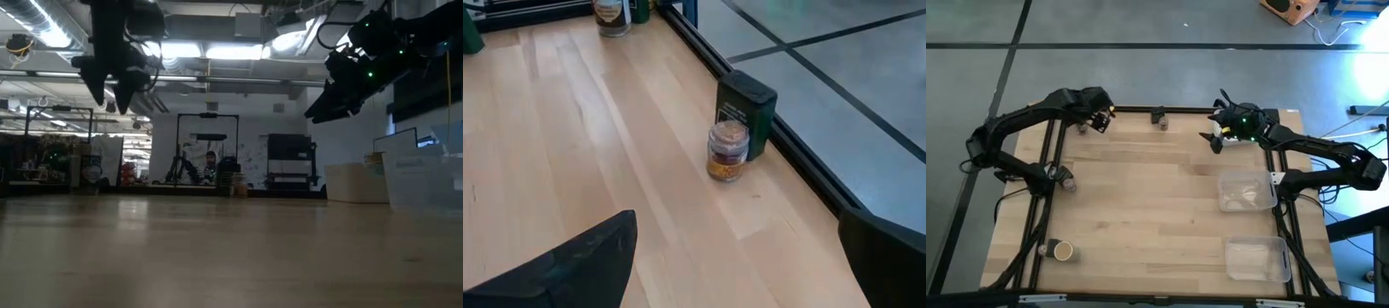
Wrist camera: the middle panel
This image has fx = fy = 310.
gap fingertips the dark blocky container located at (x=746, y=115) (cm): 21.9
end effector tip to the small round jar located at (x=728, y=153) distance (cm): 19.9
